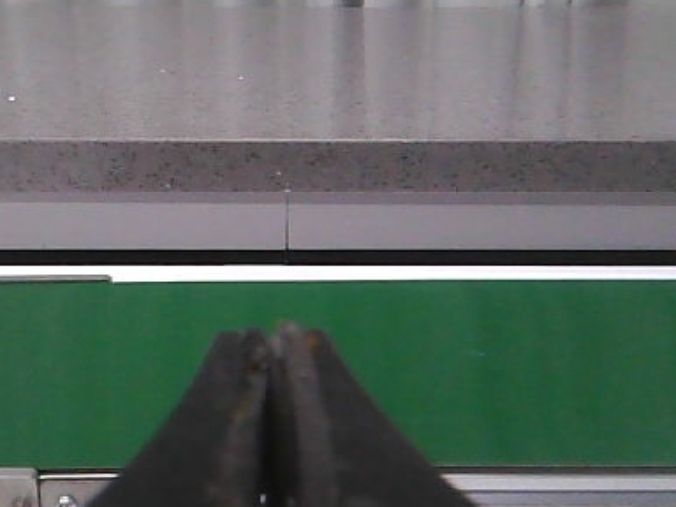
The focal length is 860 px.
Measured from the camera, point (548, 210) sits behind point (460, 296) by 180 millimeters.
The real-world distance between point (229, 455) and point (270, 379) is approximately 28 millimeters.
The depth of point (486, 335) exceeds that of point (229, 455) by 326 millimeters.
From the viewpoint of this photo, point (268, 219) is 618 millimeters away.
The distance from point (268, 219) to point (460, 296) is 211 millimeters.
Comparing point (270, 379) and point (592, 398), the more distant object is point (592, 398).
From point (592, 398) to point (548, 210) it is 281 millimeters.
